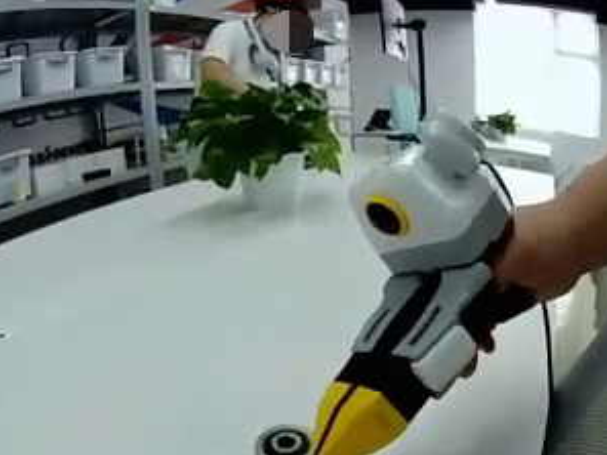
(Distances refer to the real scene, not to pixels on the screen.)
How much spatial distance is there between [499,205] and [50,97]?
2.299 meters

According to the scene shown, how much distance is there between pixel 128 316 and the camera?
1.598ft

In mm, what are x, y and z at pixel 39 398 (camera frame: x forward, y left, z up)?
(326, 247, -145)

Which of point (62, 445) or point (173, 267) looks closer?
point (62, 445)

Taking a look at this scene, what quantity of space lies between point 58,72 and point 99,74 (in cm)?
25.8

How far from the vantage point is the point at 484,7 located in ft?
15.507

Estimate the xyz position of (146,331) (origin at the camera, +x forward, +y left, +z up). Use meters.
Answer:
(0.447, 0.173, -0.109)

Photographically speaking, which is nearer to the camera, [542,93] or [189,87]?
[189,87]

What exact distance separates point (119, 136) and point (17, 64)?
116.8 centimetres

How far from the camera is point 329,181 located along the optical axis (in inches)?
51.35

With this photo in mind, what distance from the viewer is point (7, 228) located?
2.249 metres

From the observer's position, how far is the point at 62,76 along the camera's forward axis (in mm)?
1982

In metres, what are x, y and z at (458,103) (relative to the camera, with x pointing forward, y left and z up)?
(5.184, -1.936, 1.664)

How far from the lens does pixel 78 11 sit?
2.053m

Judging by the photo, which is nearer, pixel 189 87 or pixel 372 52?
pixel 189 87

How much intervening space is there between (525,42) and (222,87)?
16.765ft

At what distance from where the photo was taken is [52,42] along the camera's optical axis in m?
2.365

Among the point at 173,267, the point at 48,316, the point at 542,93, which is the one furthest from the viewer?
the point at 542,93

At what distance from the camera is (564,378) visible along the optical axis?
32.3cm

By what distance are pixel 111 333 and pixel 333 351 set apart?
25.0 cm

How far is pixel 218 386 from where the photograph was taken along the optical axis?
1.135ft

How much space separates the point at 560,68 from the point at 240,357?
556.9 centimetres

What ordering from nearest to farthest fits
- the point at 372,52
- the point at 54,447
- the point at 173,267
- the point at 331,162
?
the point at 54,447 → the point at 173,267 → the point at 331,162 → the point at 372,52
